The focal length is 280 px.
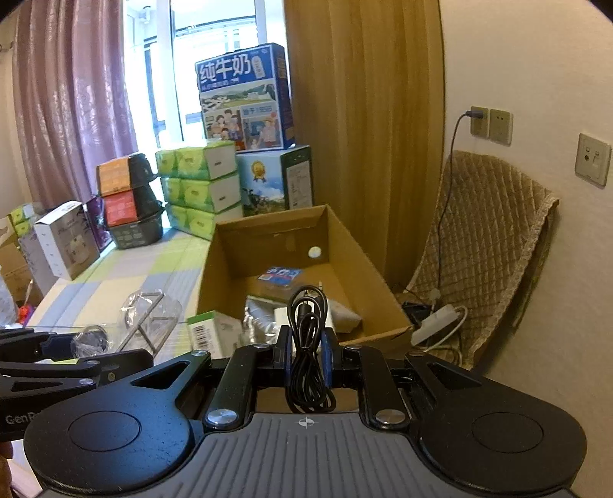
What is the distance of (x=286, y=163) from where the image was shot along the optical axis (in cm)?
64.5

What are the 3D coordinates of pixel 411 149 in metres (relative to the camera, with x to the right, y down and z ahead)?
(0.341, -0.375, 0.833)

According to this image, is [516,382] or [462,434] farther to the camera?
[516,382]

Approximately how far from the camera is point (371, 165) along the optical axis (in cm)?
84.2

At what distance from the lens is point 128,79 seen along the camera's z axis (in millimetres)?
1143

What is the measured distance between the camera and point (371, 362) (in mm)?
83

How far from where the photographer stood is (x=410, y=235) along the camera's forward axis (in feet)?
3.290

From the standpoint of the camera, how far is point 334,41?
2.046ft

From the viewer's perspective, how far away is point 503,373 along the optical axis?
0.663 m

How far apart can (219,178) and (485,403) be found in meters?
0.675

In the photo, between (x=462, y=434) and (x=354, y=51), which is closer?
(x=462, y=434)

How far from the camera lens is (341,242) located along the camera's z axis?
46.9 cm

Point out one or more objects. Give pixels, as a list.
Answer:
- coiled black cable [308,344]

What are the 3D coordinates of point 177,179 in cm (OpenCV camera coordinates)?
(-34.3, -22.9, 68.7)

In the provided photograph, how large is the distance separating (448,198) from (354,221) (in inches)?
12.70

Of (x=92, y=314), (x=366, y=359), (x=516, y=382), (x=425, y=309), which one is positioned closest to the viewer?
(x=366, y=359)

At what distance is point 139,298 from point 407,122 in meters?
0.882

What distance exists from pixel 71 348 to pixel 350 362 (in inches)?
7.62
